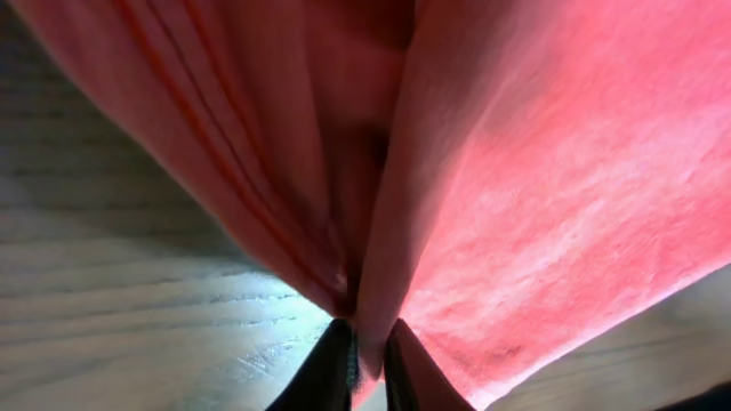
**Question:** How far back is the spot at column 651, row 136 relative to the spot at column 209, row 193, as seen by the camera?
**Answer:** 31 mm.

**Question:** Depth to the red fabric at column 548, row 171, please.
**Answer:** 101 mm.

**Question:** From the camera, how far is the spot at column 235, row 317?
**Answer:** 98 mm.

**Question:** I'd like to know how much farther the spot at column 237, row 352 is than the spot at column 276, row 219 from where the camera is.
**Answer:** 25 mm.

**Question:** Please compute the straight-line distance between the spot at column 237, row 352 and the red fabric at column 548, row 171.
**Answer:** 101 mm.

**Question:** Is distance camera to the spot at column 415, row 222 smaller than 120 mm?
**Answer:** Yes.

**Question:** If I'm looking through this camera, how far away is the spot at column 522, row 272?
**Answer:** 122 mm.

